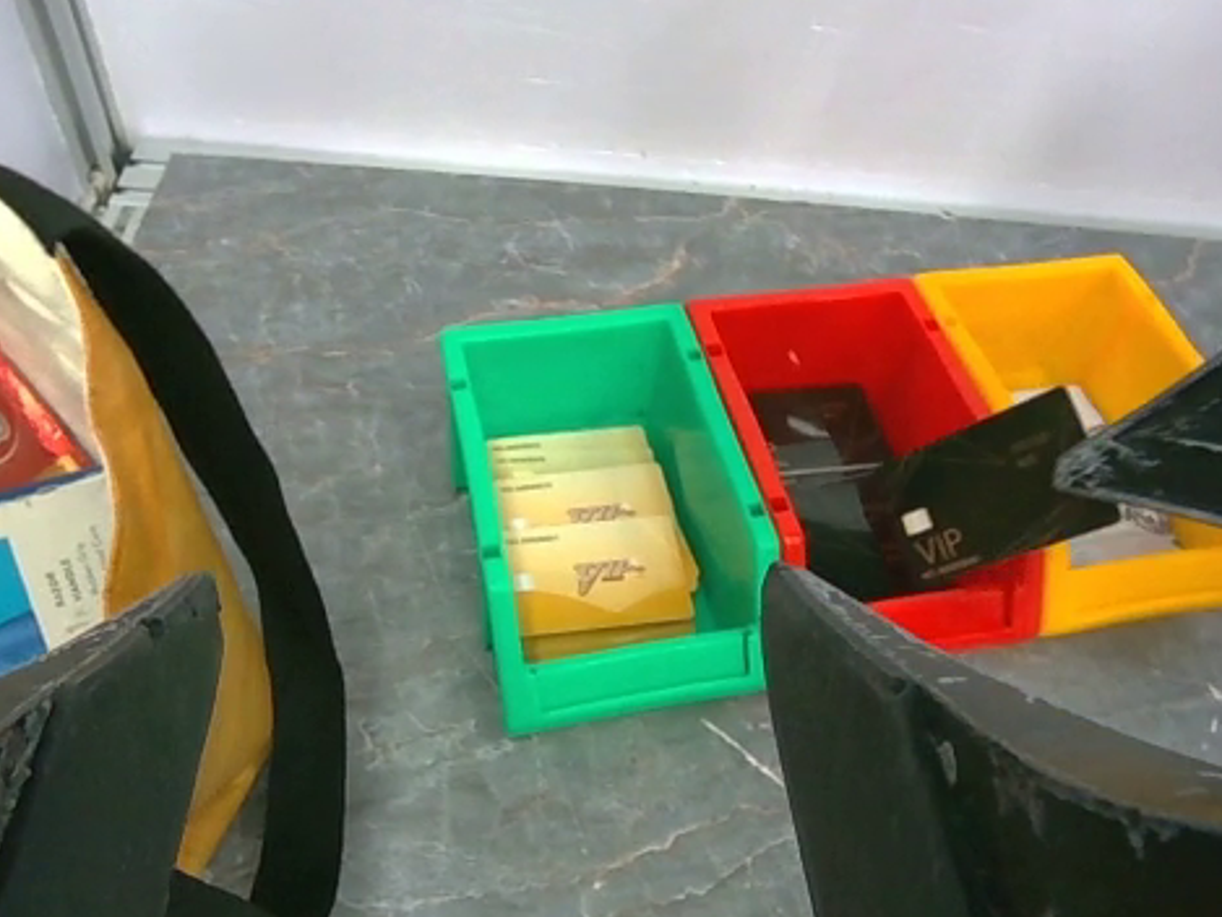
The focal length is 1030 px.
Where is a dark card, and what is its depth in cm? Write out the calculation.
Location: (970, 498)
Opposite edges: (965, 431), (1017, 553)
Span in pixels = √((1017 - 965)² + (553 - 431)²) = 133 px
True span ≈ 5.5 cm
Depth = focal length × true span / span in pixels = 1030 × 5.5 / 133 = 42.6 cm
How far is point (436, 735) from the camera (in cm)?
44.5
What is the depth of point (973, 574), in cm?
45.2
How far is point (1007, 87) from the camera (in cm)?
62.4
